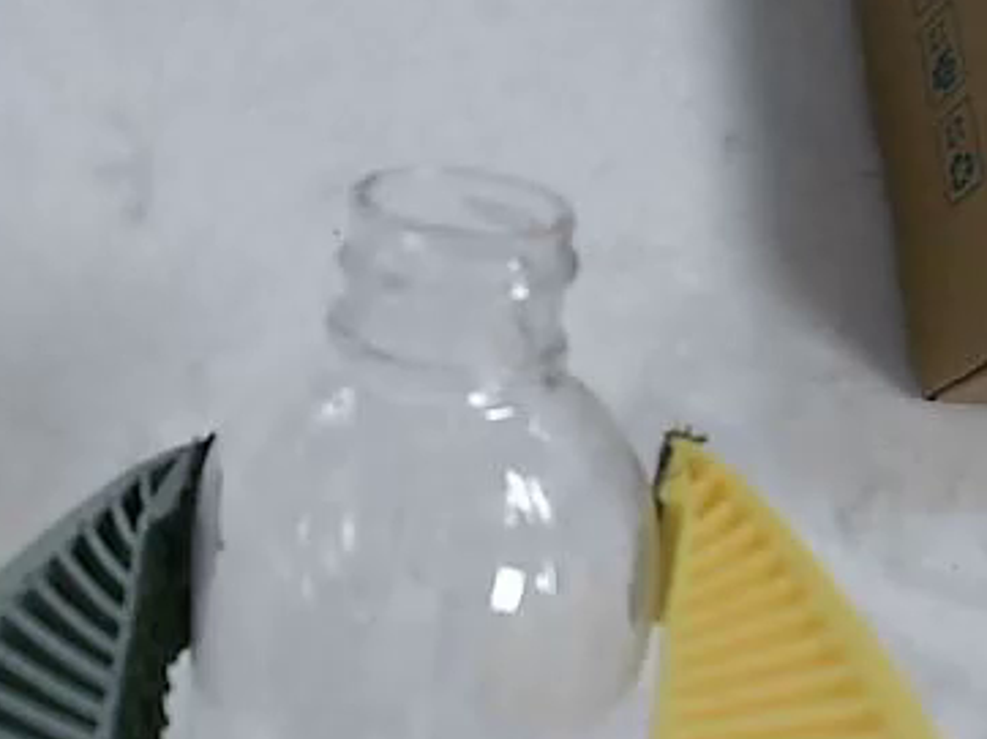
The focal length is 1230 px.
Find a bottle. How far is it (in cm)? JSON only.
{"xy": [429, 546], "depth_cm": 12.2}
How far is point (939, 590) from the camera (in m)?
0.227
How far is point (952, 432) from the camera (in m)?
0.242
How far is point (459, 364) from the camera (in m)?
0.127
